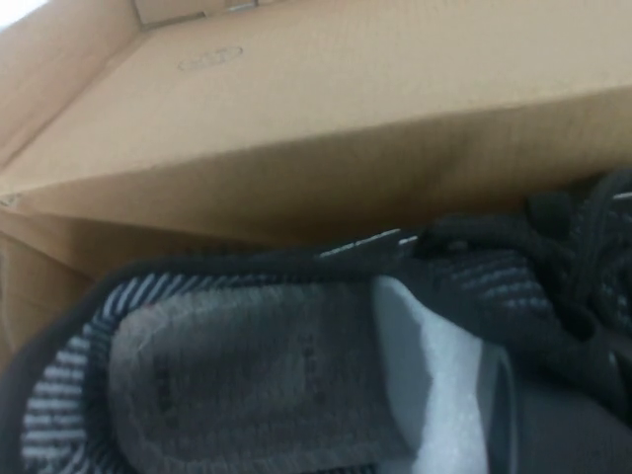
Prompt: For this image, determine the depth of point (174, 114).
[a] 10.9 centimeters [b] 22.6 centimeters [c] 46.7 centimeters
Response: b

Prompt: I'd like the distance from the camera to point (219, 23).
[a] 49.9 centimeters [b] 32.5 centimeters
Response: b

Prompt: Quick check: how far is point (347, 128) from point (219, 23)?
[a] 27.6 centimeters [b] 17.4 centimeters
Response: b

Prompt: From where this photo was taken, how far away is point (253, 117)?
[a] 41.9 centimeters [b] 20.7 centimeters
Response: b

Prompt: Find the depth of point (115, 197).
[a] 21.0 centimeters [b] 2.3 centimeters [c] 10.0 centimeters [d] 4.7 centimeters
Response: a

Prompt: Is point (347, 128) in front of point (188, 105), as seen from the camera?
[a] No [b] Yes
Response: b

